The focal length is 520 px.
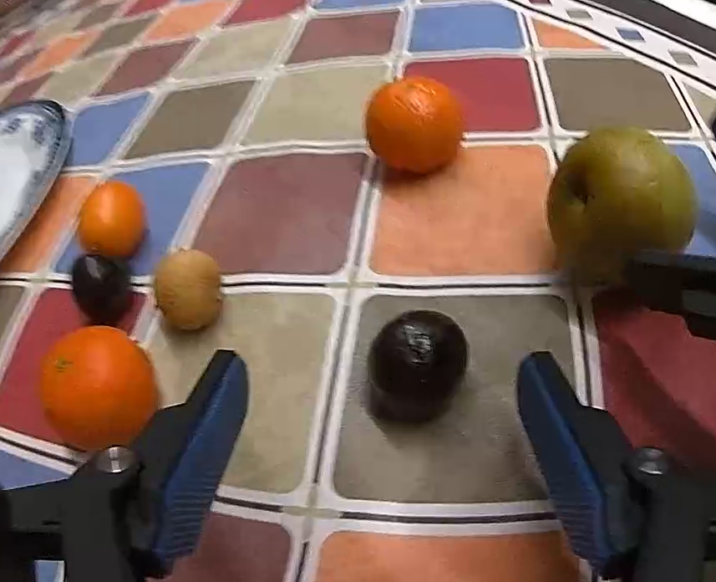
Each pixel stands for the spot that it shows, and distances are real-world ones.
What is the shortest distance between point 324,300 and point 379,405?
44 mm

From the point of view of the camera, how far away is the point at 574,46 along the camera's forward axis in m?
0.24

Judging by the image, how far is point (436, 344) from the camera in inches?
5.21

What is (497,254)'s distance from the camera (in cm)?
17.2

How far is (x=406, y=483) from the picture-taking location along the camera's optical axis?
0.435 feet

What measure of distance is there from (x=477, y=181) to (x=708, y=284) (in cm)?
10.9

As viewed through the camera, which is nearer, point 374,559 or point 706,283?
point 706,283

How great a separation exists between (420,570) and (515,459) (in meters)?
0.04

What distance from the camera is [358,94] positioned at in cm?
24.4

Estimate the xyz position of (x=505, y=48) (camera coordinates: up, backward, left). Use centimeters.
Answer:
(13.3, -25.2, -8.1)

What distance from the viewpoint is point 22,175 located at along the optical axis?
0.26 meters

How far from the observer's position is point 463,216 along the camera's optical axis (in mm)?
185

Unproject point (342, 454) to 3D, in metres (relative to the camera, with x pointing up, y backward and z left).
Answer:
(-0.047, -0.141, 0.005)

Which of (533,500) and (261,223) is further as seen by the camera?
(261,223)

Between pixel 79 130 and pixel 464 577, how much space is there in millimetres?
318

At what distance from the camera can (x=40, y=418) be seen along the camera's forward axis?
0.16 metres

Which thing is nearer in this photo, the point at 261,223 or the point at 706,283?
the point at 706,283

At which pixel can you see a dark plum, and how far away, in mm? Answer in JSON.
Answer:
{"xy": [417, 365], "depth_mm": 131}
